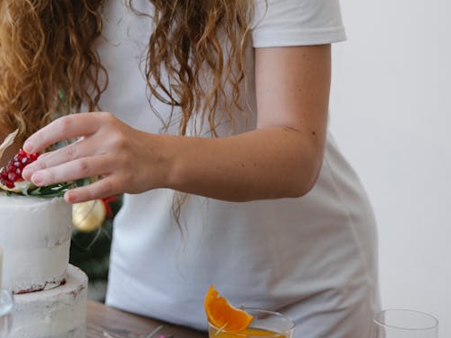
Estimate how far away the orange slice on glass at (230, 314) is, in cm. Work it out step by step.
Edges: (205, 295), (248, 328)
Physical size ≈ 6.8 cm
Size in pixels = √((248 - 205)² + (328 - 295)²) = 54 px
Focal length ≈ 990 px
Distance = focal length · physical size / size in pixels = 990 · 6.8 / 54 = 124.7 cm
